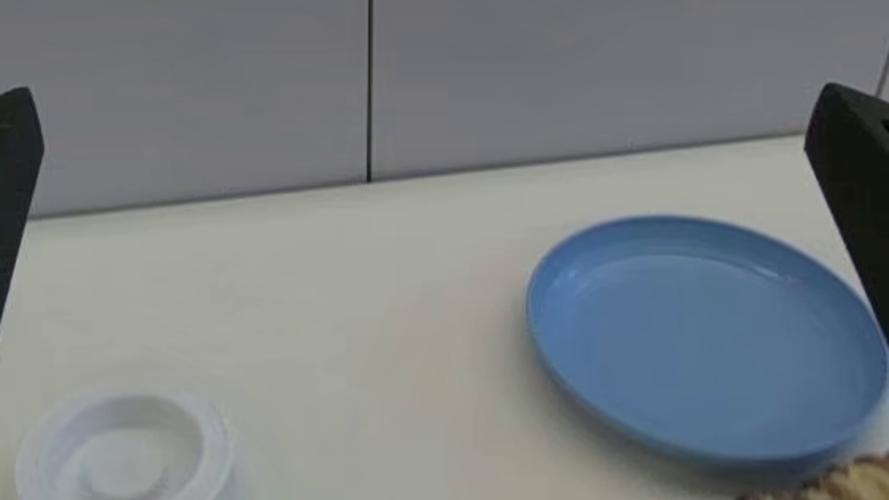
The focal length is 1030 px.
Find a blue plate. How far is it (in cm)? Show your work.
Pixel: (708, 340)
Opposite edges: (530, 282), (881, 399)
Size in the image = √((881 − 530)² + (399 − 282)²) = 370 px
Actual size ≈ 19.6 cm
Depth = focal length × actual size / size in the image = 1030 × 19.6 / 370 = 54.6 cm
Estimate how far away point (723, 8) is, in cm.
71.9
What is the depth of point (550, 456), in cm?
53.2
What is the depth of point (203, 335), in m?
0.608
